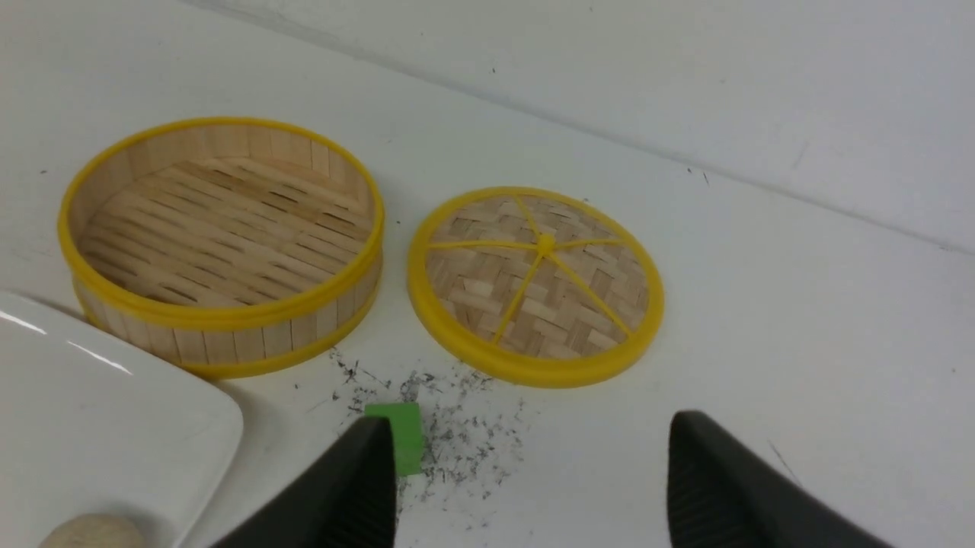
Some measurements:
### the lid seen at x=536, y=288, width
I need it in centimetres. Roughly is fine. Digits only.
21

### How far is the basket seen at x=222, y=215 from me, looking through this camera? I need it in centimetres. Roughly is fine. Digits only.
55

